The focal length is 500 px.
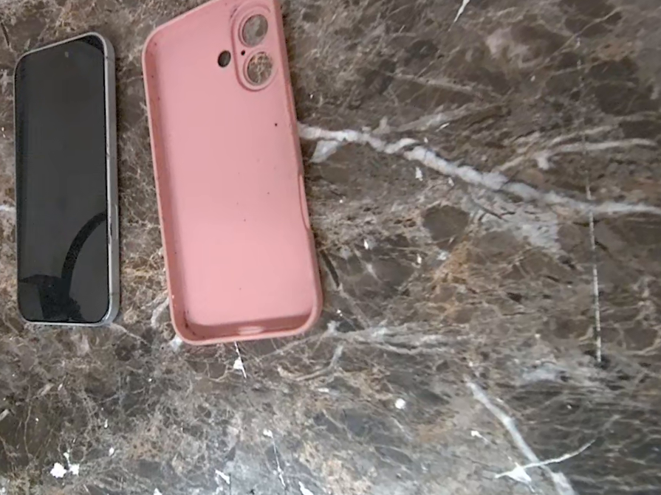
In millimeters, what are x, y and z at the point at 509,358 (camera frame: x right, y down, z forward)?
(64, 39, 201)

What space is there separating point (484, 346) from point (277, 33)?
14.9 cm

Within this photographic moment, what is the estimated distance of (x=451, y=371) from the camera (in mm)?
206

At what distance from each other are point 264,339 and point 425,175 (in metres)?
0.096

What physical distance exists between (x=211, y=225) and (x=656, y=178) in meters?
0.170

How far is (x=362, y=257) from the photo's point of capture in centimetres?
21.6

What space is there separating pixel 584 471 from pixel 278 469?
0.379ft

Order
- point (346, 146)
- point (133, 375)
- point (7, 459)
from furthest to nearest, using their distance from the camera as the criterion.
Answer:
point (7, 459) → point (133, 375) → point (346, 146)

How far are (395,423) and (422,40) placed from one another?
147mm

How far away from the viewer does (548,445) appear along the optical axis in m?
0.197

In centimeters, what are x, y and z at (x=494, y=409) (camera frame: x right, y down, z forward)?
(5.9, 5.8, 20.2)

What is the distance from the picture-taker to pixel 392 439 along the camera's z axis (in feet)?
0.688

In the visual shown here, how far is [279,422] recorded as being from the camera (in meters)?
0.222

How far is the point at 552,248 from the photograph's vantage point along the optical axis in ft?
0.657

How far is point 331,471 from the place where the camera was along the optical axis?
0.215m

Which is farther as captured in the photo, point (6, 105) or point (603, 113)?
point (6, 105)

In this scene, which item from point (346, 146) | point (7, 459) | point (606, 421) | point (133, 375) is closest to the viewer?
point (606, 421)

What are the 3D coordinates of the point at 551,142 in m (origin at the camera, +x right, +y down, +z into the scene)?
(0.078, -0.036, 0.202)

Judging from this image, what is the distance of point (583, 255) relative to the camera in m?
0.198

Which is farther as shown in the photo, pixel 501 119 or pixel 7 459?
pixel 7 459

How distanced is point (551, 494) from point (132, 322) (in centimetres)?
19.2

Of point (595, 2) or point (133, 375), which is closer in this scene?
point (595, 2)

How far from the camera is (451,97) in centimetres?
21.1
